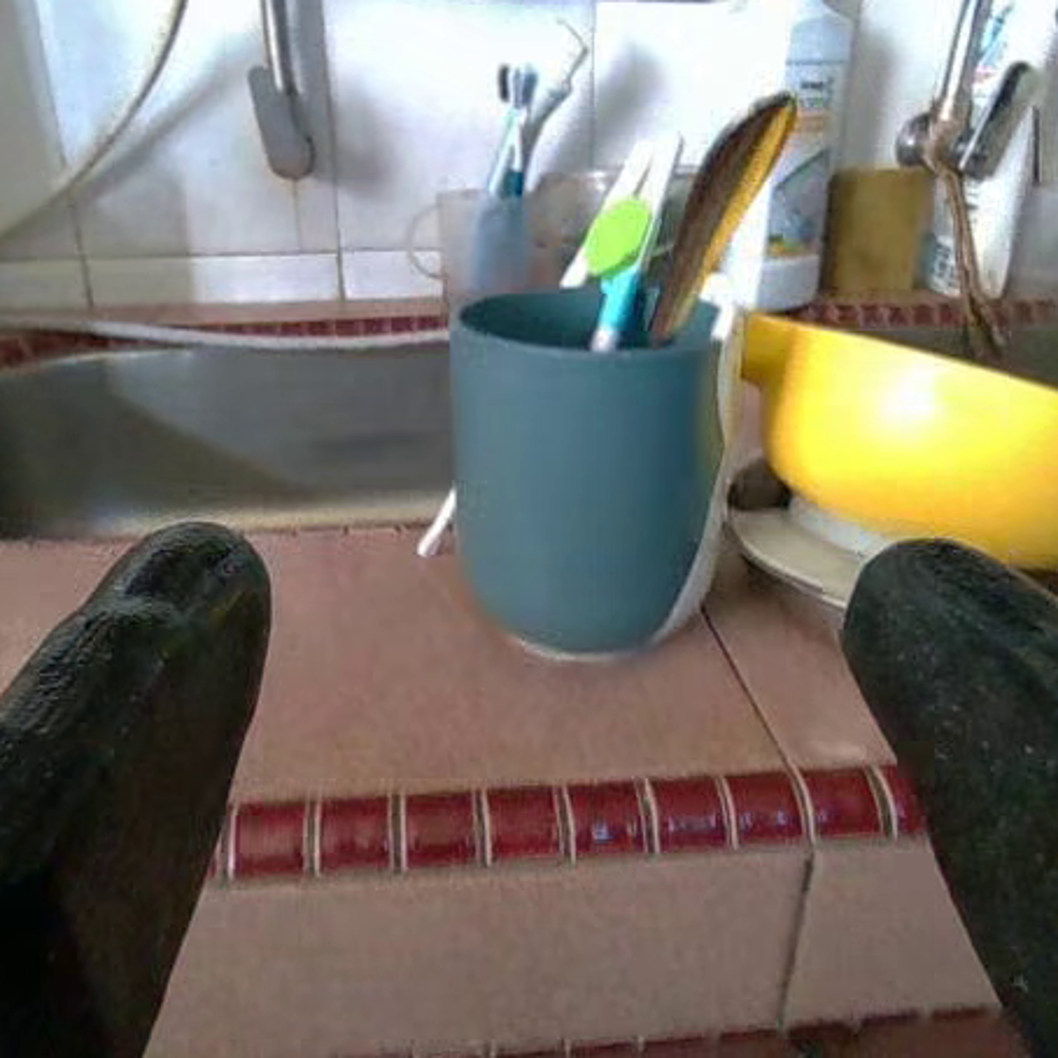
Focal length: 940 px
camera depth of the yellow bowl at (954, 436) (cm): 24
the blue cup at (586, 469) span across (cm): 8
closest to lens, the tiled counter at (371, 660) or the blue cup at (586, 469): blue cup
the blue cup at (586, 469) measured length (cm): 12
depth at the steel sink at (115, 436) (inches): 26
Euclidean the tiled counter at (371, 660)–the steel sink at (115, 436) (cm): 46
